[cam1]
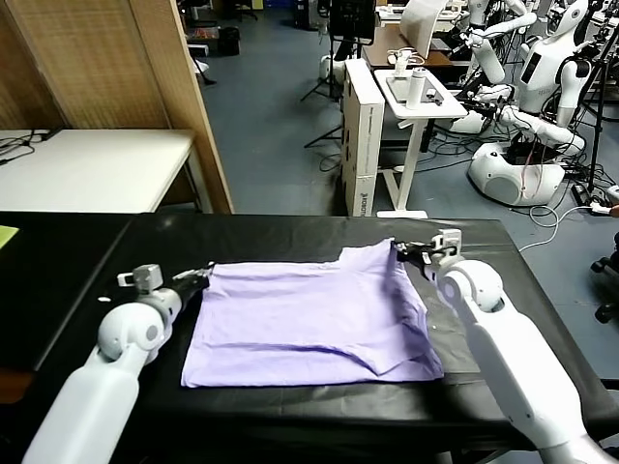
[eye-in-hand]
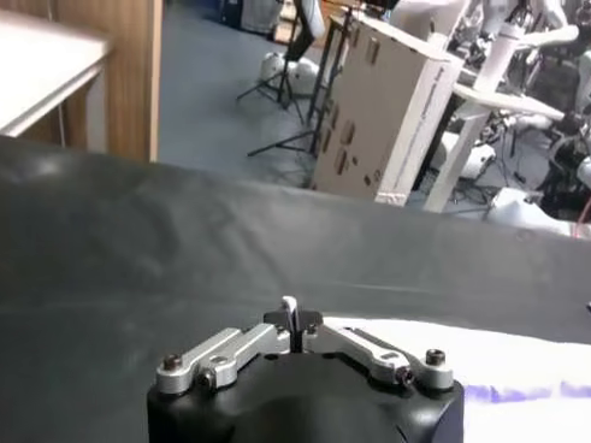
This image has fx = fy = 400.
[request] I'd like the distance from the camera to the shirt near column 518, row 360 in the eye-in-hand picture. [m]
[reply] About 0.31 meters
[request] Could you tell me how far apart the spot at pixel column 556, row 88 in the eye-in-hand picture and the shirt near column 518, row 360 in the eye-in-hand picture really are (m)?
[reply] About 5.01 meters
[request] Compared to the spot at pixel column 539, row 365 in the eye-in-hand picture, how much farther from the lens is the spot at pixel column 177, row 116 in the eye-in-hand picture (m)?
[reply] About 2.28 meters
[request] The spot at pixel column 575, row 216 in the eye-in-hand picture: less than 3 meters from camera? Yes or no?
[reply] Yes
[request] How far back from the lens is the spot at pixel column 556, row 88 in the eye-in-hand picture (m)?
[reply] About 4.31 meters
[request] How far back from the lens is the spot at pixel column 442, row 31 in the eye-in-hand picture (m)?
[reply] About 2.11 meters
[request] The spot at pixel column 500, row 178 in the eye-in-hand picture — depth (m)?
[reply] About 3.02 meters
